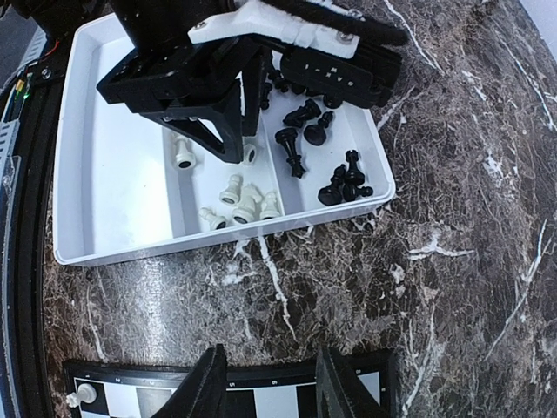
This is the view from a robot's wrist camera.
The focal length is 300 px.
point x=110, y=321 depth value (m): 0.221
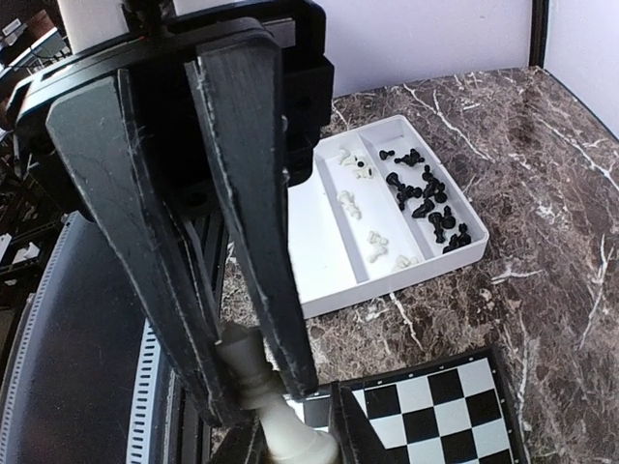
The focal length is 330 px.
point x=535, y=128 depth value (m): 0.459
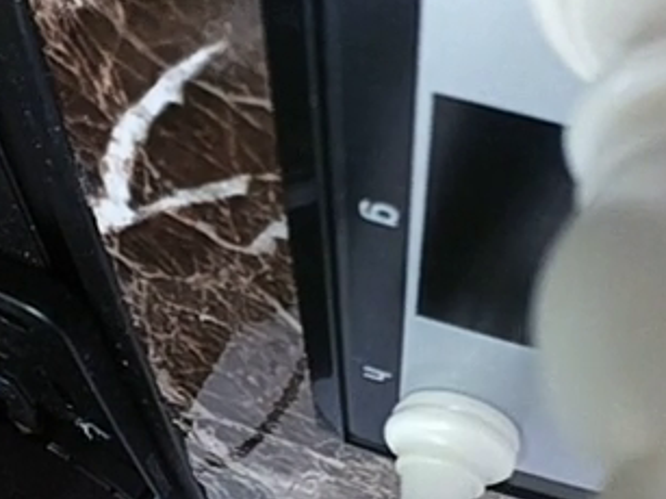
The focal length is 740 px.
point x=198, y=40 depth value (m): 0.086
